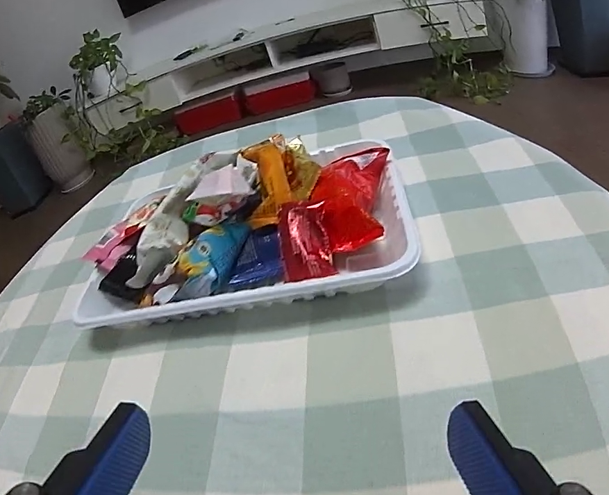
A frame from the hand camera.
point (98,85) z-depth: 187.9 centimetres.
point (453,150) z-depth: 40.4 centimetres.
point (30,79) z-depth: 196.3 centimetres.
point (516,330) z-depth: 22.8 centimetres.
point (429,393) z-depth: 21.3 centimetres.
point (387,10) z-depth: 164.6 centimetres.
